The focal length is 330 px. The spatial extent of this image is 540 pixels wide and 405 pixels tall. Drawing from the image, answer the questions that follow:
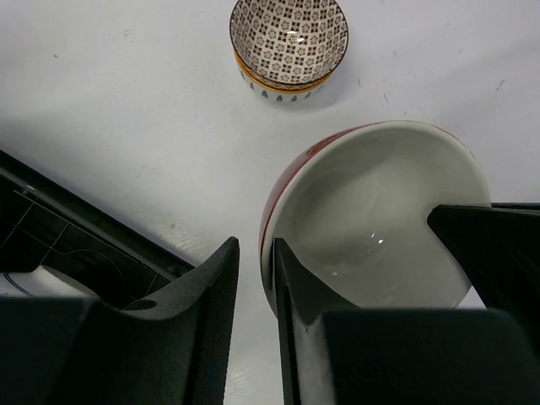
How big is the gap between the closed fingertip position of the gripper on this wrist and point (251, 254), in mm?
204

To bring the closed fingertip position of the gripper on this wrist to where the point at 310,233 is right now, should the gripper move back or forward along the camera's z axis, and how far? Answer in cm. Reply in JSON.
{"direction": "forward", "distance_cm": 4.6}

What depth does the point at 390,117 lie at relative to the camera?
1.273 ft

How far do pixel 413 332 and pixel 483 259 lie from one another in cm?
15.2

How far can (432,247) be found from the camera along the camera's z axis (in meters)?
0.18

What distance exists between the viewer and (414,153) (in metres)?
0.16

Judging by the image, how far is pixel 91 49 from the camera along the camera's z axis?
0.38 metres

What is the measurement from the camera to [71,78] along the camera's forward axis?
1.205ft

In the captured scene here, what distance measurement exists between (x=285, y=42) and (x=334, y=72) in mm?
68

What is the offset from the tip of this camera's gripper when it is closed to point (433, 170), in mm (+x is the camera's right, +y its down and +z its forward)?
(89, -35, 17)

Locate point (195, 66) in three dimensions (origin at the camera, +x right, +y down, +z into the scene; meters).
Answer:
(-0.085, -0.160, 0.381)

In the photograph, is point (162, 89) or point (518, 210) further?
point (162, 89)

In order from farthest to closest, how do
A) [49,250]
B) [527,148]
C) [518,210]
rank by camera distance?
[527,148] > [49,250] > [518,210]

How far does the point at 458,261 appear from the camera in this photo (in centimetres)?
16.7

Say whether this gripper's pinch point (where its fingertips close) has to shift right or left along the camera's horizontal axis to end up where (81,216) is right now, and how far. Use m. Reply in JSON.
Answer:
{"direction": "left", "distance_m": 0.139}

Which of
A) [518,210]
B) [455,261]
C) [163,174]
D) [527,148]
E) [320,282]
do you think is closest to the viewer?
[320,282]

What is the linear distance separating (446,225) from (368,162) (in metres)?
0.05

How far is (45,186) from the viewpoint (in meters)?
0.28

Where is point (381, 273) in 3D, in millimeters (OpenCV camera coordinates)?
(67, 41, 195)

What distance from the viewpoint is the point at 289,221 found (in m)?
0.18

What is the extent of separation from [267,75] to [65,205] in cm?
23.8

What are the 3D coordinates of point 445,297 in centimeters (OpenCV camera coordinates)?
(9.3, 4.8, 17.1)

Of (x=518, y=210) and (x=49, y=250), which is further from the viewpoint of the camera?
(x=49, y=250)

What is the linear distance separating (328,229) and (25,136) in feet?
1.14

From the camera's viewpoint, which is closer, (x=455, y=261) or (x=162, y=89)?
(x=455, y=261)

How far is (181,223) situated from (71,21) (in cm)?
27.0

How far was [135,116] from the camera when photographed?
1.201 ft
